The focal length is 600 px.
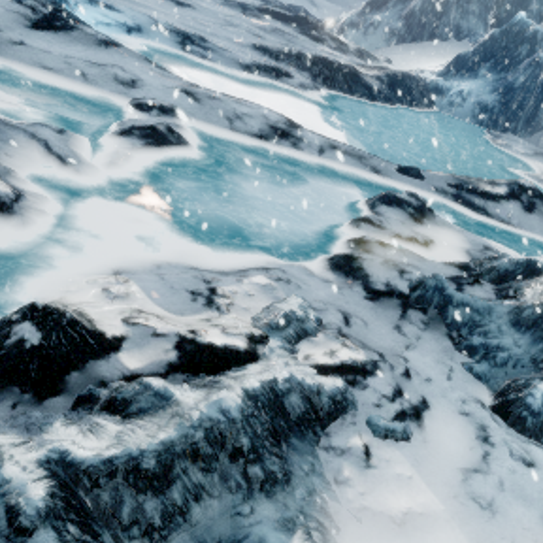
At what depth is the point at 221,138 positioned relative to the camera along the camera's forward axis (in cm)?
1379

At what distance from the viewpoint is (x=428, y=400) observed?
20.4 ft

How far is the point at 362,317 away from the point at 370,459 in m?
2.71

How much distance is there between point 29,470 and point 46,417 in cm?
66

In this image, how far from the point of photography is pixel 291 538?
406cm

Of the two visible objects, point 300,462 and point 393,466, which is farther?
point 393,466

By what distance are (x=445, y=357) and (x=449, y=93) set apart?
2997cm

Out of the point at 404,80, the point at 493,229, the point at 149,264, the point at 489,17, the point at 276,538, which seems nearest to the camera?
the point at 276,538

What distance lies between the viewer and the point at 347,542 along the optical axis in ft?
14.1

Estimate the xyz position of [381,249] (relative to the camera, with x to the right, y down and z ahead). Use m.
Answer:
(1.80, -0.33, 9.65)

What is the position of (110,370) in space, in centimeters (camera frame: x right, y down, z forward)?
(-122, 82, 510)

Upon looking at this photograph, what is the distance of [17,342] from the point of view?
4.91m

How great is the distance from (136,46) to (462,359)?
1552cm

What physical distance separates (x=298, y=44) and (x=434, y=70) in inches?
339

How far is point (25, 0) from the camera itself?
15.9m

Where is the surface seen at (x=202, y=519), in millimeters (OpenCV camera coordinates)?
(-444, 1658, 4015)

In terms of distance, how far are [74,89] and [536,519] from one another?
11.8 metres

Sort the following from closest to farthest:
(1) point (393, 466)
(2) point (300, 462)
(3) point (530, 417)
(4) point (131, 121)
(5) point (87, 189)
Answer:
1. (2) point (300, 462)
2. (1) point (393, 466)
3. (3) point (530, 417)
4. (5) point (87, 189)
5. (4) point (131, 121)

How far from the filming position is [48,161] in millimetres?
9494

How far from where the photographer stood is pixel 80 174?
9.41 metres

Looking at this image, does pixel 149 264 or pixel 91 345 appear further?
pixel 149 264

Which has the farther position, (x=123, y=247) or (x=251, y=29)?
(x=251, y=29)

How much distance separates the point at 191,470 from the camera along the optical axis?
420 centimetres
